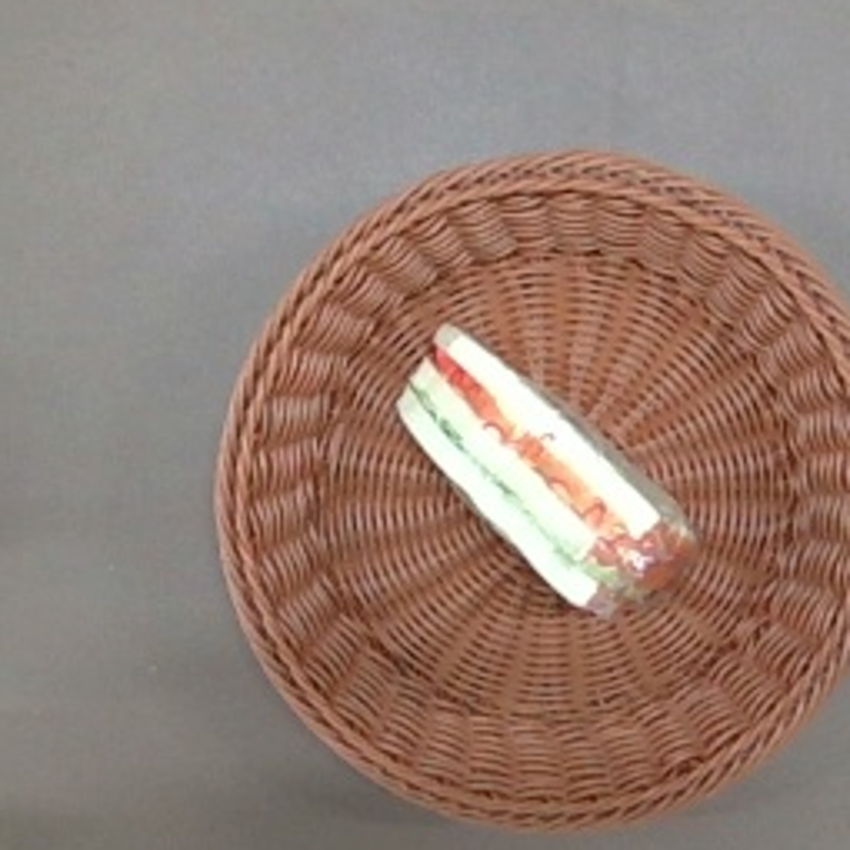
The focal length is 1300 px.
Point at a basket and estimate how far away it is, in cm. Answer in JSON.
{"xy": [318, 585], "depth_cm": 59.7}
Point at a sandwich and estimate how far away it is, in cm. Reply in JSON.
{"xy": [548, 468], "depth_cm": 50.7}
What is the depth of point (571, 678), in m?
0.612
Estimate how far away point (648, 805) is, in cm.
58.2
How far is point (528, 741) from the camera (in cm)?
60.8
